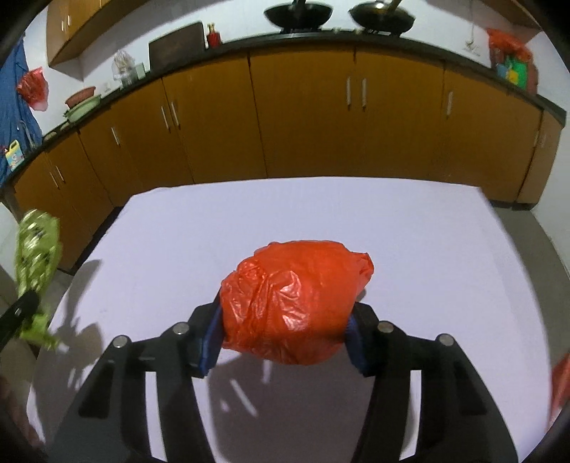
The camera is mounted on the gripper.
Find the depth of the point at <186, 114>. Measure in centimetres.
77.6
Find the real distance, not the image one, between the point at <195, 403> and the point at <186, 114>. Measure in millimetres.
998
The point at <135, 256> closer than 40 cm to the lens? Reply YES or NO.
YES
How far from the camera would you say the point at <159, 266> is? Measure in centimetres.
21.3
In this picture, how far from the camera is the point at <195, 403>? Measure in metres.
0.043
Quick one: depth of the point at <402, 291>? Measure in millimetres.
163
